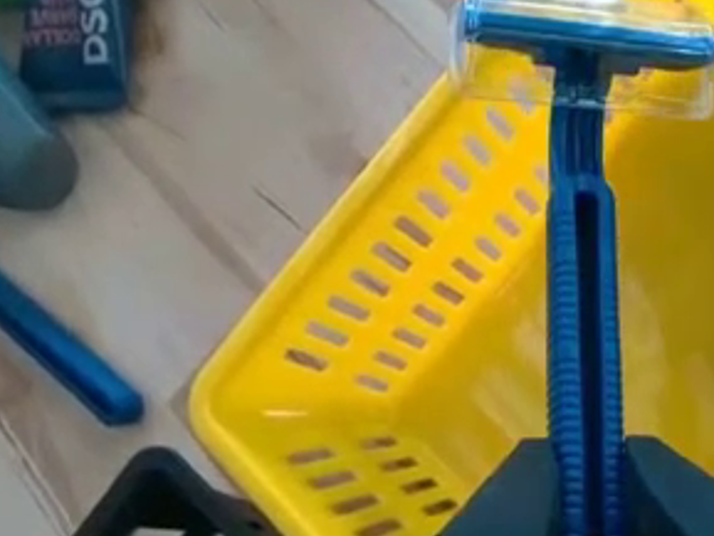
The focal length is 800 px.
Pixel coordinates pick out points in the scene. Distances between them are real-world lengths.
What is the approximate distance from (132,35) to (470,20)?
0.177 m

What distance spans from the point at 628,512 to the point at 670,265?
9.5 cm

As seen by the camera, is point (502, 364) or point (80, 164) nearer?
point (502, 364)

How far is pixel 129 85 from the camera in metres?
0.264

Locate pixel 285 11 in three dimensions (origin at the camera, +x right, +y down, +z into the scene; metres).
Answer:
(-0.019, -0.074, 0.244)

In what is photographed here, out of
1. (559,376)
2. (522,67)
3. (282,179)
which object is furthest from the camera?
(282,179)

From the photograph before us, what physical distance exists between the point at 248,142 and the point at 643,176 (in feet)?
0.375

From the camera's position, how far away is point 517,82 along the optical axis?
12.2cm

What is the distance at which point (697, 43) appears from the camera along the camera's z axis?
0.114 meters

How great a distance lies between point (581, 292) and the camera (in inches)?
4.17

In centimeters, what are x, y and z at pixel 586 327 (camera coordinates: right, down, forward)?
(3.1, 0.8, 10.3)

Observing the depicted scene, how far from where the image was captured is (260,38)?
24.6 centimetres

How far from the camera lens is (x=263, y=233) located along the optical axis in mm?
229

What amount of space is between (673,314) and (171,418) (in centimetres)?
13.8

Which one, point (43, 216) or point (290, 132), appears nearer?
point (290, 132)

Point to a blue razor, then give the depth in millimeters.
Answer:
[576,255], 107 millimeters

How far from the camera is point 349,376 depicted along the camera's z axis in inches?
6.77

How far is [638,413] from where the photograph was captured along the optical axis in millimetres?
166
